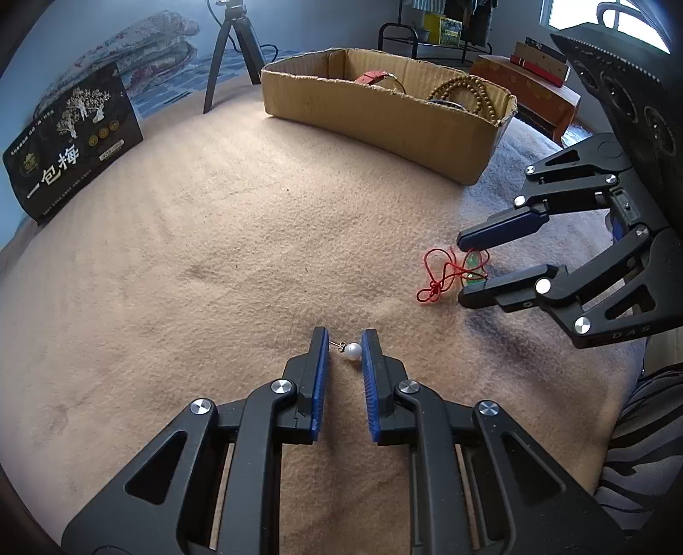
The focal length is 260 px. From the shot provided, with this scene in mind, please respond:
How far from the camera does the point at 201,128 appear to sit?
27.2 cm

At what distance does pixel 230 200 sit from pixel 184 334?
4.24 inches

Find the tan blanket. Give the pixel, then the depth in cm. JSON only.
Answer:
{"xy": [214, 256], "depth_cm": 15.6}

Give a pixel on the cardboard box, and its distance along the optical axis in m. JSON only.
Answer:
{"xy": [384, 111], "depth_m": 0.181}

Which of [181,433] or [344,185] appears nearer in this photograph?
[181,433]

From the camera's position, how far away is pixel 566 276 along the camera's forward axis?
8.7cm

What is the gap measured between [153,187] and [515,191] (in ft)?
1.153

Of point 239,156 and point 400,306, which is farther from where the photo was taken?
point 239,156

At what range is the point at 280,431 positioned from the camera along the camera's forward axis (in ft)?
0.214

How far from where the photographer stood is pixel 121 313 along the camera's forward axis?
13.1 cm

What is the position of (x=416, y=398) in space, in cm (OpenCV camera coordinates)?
(2.3, 4.0, 7.2)

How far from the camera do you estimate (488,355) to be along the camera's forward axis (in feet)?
0.399

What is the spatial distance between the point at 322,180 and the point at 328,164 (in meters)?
0.023

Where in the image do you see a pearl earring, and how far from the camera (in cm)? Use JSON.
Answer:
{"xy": [351, 351], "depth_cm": 11.9}

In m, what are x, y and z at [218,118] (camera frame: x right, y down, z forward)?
(-0.169, -0.205, 0.286)

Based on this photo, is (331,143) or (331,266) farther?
(331,143)

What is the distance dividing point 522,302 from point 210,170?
25.8cm

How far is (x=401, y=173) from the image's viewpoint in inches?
7.93

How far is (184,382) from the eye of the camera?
0.366ft

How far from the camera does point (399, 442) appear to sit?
0.067 m
